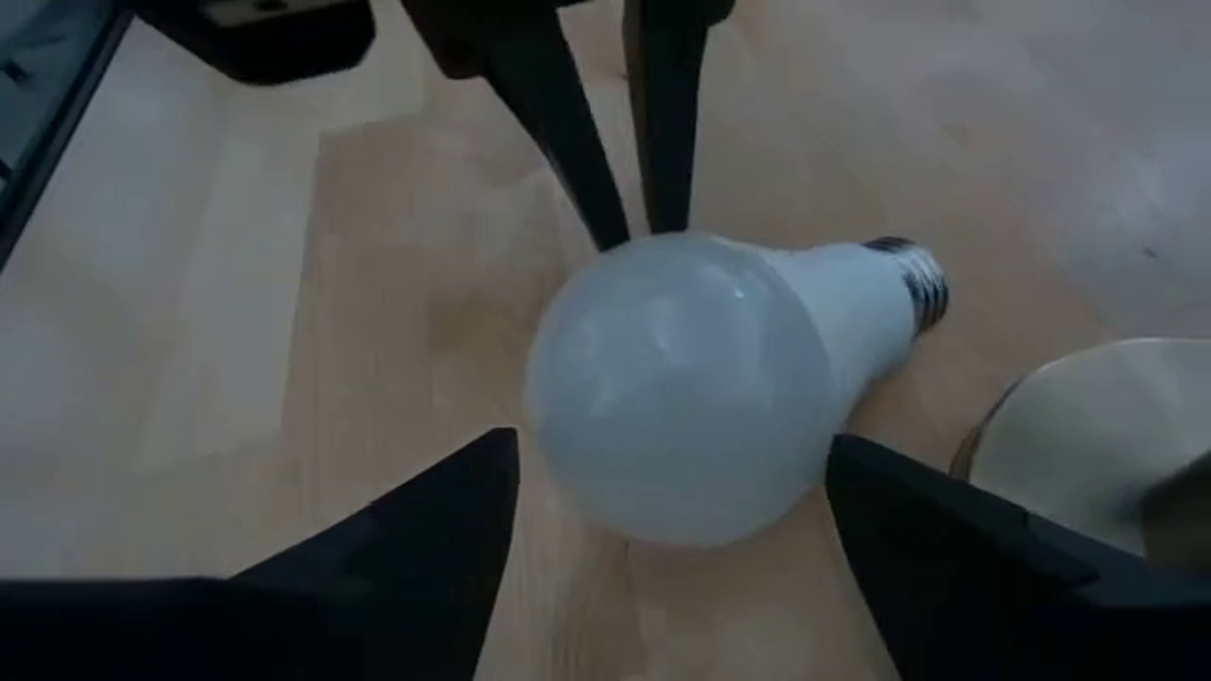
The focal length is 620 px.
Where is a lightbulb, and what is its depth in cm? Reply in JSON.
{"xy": [693, 377], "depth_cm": 9.8}
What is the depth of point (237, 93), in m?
0.275
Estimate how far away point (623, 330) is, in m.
0.103
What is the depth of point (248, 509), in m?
0.158
